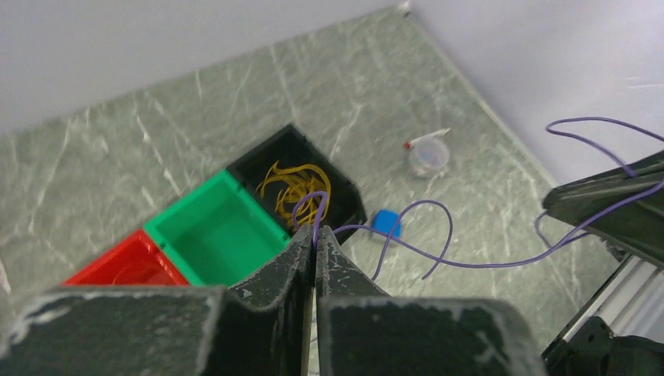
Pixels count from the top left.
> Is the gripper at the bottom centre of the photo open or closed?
The gripper looks closed, with its finger tips together.
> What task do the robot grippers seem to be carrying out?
handling or sorting strings
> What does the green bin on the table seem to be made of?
plastic
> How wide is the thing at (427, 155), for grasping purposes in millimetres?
Around 73 millimetres, I'd say.
